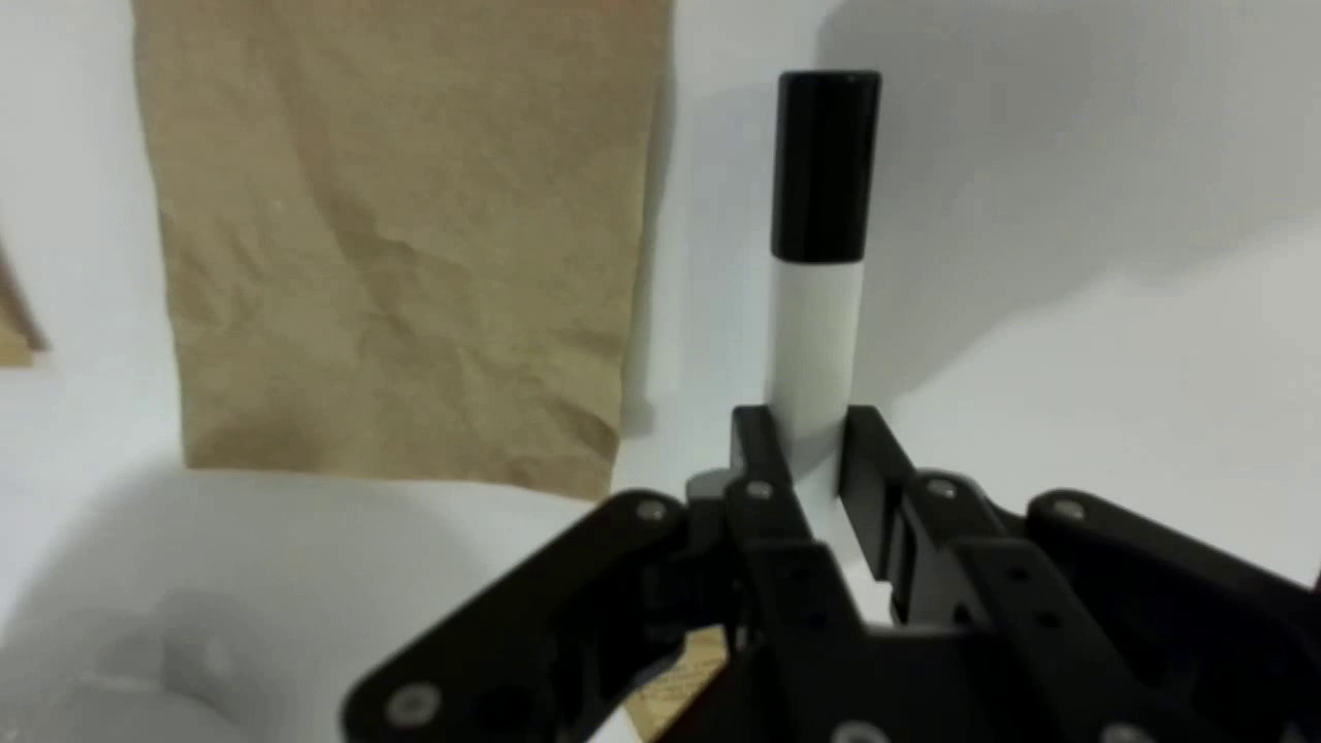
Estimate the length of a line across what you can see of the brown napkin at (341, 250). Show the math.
Real span ≈ 10.1 cm
Edge pixels: (162, 250), (641, 250)
Span in the image = 641 - 162 = 479 px
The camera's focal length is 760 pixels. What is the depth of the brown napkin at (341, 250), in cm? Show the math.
Distance = focal length * real span / span in the image = 760 * 10.1 / 479 = 16.0 cm
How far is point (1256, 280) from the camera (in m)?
0.179
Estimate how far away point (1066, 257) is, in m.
0.174
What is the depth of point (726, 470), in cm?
15.5
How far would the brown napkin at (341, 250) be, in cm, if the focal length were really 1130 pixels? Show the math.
Distance = focal length * real span / span in the image = 1130 * 10.1 / 479 = 23.8 cm
